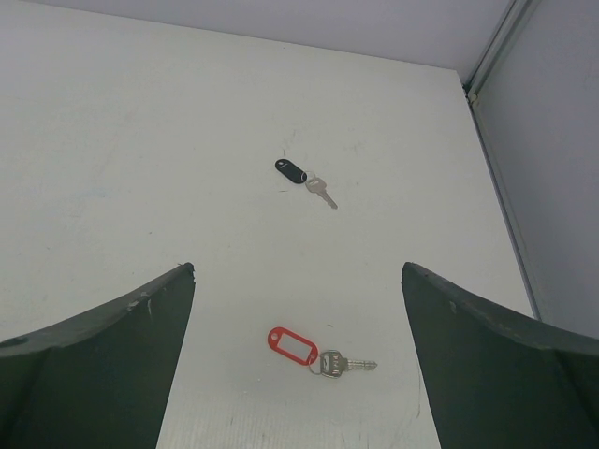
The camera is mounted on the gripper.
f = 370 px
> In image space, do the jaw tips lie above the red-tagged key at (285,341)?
Yes.
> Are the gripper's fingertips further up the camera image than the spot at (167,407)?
Yes.
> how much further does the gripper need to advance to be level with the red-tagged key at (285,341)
5.1 cm.
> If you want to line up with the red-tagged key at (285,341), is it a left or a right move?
Left!
